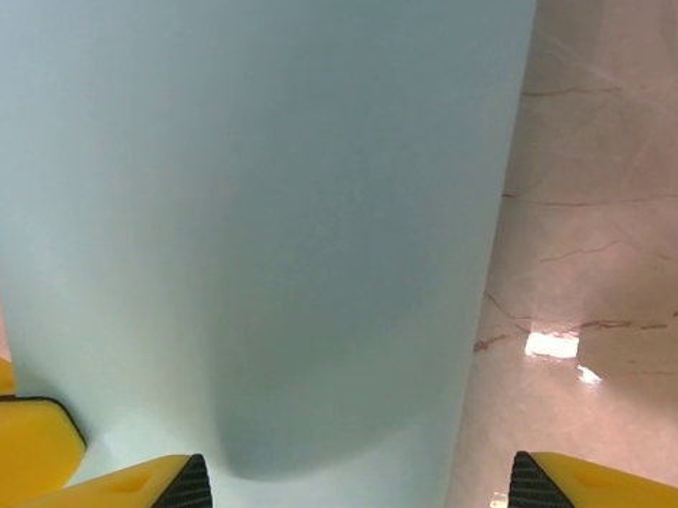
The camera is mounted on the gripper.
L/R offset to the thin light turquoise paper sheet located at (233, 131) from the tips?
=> 1.8 cm to the left
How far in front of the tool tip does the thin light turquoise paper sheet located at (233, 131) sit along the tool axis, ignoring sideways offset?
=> About 1.1 cm
